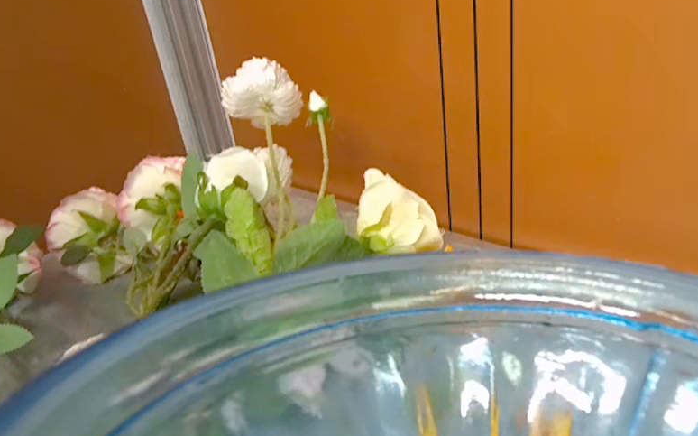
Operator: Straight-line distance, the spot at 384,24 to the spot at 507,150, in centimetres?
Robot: Straight line: 15.8 centimetres.
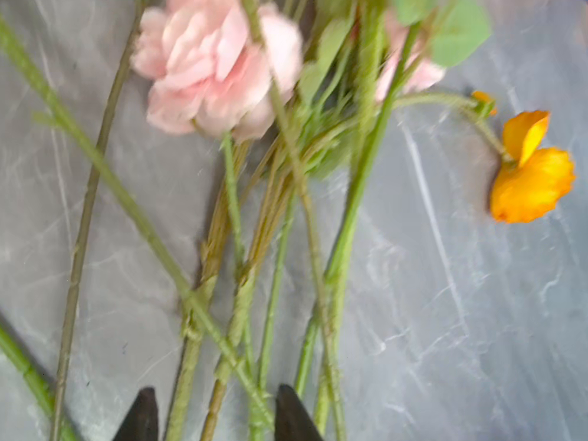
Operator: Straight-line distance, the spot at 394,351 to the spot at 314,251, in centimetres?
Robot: Straight line: 9.3 centimetres.
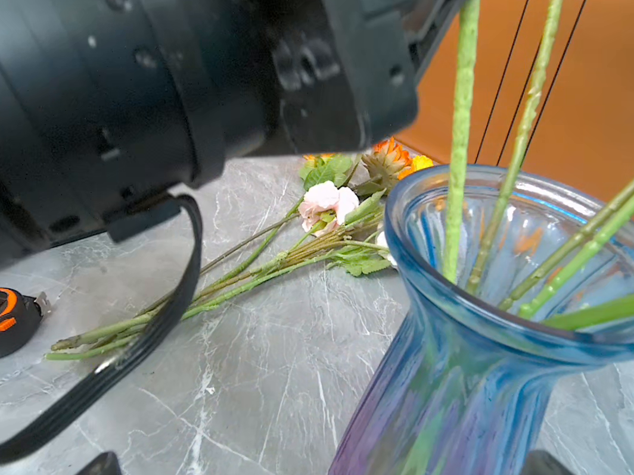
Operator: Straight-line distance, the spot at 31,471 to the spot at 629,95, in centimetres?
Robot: Straight line: 70.3 centimetres.
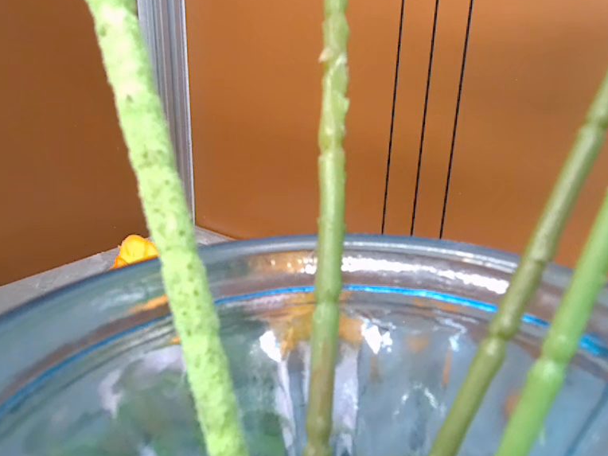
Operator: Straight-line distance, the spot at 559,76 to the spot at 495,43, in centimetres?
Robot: Straight line: 6.7 centimetres.
